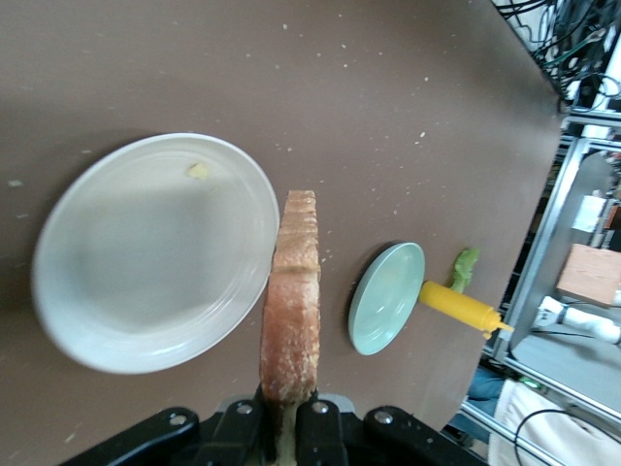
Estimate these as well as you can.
Q: I need to know which of the slice near (291, 301) and the plate near (146, 253) is farther from the camera.
A: plate
Q: Width of the plate near (146, 253) greater than 10 cm?
A: Yes.
